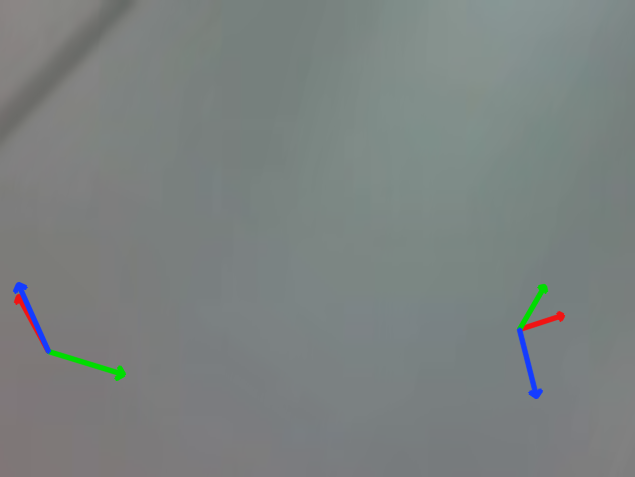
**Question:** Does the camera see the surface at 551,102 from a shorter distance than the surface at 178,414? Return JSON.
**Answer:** {"answer": false}

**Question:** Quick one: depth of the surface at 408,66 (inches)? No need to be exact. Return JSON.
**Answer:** {"answer_in": 20}

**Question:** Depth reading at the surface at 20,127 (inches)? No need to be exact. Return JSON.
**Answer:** {"answer_in": 19}

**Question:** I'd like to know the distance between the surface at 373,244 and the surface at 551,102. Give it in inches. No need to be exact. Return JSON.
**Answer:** {"answer_in": 5}

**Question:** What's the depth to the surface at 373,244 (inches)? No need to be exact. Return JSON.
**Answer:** {"answer_in": 19}

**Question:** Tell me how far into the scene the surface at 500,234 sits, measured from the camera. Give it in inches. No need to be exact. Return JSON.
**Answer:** {"answer_in": 19}

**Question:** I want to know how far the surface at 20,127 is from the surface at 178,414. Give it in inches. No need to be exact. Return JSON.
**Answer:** {"answer_in": 5}

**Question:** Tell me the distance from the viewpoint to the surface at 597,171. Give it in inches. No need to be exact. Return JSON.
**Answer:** {"answer_in": 20}

